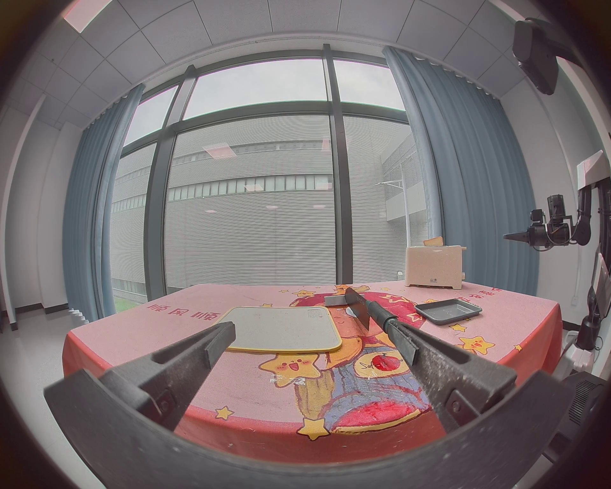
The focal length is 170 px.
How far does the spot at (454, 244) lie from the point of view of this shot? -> 77.5 cm
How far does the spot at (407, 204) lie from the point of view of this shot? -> 106.9 cm
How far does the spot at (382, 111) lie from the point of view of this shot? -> 105.4 cm
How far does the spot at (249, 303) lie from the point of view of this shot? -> 45.5 cm
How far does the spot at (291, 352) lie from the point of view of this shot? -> 23.1 cm
